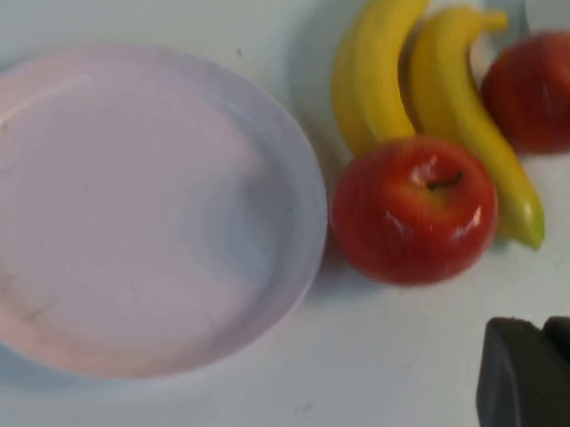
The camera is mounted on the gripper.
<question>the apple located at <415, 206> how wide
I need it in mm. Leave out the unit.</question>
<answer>76</answer>
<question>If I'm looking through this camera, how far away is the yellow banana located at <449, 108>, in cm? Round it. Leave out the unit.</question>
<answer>36</answer>
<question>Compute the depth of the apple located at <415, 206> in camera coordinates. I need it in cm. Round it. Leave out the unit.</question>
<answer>27</answer>
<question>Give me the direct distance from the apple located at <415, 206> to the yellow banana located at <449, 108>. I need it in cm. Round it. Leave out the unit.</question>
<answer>11</answer>
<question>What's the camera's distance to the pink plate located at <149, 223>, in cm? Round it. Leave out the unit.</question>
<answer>31</answer>
